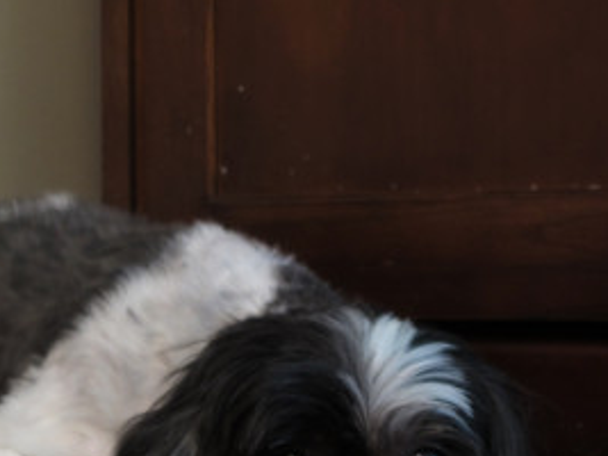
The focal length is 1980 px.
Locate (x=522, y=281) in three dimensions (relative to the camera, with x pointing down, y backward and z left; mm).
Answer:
(70, -2574, -284)

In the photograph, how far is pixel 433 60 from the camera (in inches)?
104

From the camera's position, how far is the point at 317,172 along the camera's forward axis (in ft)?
9.09

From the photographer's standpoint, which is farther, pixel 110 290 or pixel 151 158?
pixel 151 158

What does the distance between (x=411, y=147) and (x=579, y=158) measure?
0.26m

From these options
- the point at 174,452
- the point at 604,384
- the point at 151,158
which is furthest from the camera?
the point at 151,158

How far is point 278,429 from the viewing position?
2017 mm

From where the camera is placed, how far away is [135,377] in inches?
89.2

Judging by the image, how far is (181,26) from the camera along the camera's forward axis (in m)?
2.94

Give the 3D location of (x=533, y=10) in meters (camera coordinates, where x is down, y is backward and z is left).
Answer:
(-0.28, -2.54, -0.30)

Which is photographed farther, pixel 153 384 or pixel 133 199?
pixel 133 199

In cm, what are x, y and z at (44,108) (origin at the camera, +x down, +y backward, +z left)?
(-19, -315, 41)

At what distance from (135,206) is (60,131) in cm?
21

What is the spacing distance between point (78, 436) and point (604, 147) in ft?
2.50

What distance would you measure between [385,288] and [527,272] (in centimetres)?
23

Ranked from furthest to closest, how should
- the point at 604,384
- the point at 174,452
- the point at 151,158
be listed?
the point at 151,158
the point at 604,384
the point at 174,452

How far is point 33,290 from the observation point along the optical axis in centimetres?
248

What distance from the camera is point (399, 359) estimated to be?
2067 mm

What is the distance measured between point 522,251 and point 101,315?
1.89 ft

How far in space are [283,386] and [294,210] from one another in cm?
80

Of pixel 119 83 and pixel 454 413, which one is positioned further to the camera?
pixel 119 83

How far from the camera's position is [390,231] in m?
2.69

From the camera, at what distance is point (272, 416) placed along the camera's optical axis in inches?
78.9
